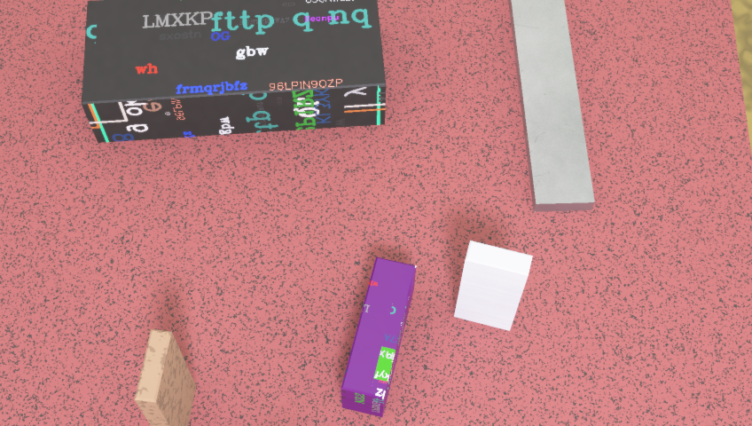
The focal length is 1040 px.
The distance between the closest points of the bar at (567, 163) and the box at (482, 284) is 5.5 cm.
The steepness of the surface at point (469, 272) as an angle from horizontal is 90°.
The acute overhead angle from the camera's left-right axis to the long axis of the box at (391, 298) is 76°.
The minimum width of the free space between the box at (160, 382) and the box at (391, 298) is 6.7 cm.
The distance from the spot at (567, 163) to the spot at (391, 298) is 12.2 cm.
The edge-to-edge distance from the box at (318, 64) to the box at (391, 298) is 8.7 cm.
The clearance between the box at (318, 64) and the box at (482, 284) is 10.3 cm.
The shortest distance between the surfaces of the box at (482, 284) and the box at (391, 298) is 2.1 cm.
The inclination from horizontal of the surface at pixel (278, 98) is 90°.
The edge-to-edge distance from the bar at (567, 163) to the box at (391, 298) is 7.3 cm.
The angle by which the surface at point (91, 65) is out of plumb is 90°.
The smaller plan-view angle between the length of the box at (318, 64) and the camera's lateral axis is 5°.
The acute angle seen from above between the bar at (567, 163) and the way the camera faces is 3°.
